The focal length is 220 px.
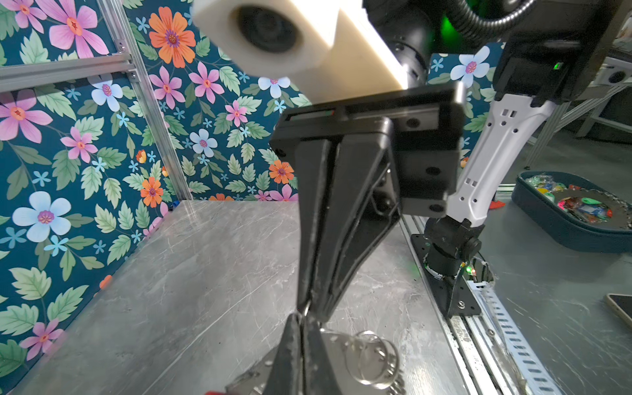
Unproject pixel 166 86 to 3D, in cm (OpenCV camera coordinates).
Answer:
(-39.4, -30.6, 63.7)

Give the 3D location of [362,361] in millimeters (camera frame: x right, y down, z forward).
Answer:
(77, 195, 285)

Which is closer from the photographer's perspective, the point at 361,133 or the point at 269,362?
the point at 361,133

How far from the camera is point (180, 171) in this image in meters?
0.772

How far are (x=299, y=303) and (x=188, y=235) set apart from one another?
0.622m

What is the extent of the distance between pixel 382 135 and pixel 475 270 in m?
0.528

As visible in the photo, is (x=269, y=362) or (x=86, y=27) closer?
(x=269, y=362)

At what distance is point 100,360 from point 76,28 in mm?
633

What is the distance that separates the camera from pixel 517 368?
0.348 metres

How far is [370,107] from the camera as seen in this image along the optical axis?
0.111 metres

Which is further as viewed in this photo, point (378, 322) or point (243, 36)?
point (378, 322)

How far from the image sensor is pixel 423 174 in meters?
0.119

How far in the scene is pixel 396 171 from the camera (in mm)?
118

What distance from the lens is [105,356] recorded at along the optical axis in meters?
0.390

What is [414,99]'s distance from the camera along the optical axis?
0.101 metres

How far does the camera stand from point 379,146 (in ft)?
0.311

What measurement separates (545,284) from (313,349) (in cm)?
63.7

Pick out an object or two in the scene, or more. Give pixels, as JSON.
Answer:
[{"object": "phone", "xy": [620, 308]}]
